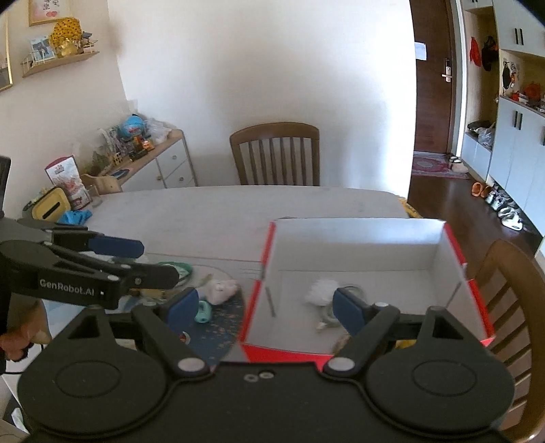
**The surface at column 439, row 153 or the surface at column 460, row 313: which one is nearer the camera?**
the surface at column 460, row 313

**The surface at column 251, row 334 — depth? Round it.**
about 26 centimetres

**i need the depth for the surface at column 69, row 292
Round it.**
about 10 centimetres

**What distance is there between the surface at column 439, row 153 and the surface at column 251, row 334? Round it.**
about 325 centimetres

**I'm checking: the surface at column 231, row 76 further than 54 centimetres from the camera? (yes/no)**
yes

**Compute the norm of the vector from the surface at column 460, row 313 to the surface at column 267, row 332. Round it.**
about 27 centimetres

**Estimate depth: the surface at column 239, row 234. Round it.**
about 56 centimetres

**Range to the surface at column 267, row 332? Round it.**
about 33 centimetres

